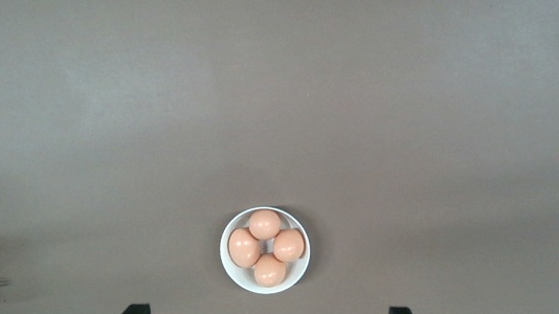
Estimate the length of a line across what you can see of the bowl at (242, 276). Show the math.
Actual span: about 12.0 cm
Edge pixels: (220, 250), (309, 250)
Span in pixels = 309 - 220 = 89 px
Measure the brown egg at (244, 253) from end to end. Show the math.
Actual span: about 5.2 cm
Edge pixels: (244, 228), (244, 267)
Span in pixels = 267 - 228 = 39 px
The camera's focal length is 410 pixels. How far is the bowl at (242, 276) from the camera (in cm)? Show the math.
Distance from the camera = focal length * actual span / span in pixels = 410 * 12.0 / 89 = 55.3 cm
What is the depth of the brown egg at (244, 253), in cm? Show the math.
Distance from the camera = focal length * actual span / span in pixels = 410 * 5.2 / 39 = 54.7 cm
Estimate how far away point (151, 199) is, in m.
0.57
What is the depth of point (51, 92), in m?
0.56
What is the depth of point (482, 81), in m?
0.54
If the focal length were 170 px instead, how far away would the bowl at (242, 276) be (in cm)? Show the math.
Distance from the camera = focal length * actual span / span in pixels = 170 * 12.0 / 89 = 22.9 cm
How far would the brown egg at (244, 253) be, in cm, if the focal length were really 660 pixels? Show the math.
Distance from the camera = focal length * actual span / span in pixels = 660 * 5.2 / 39 = 88.0 cm
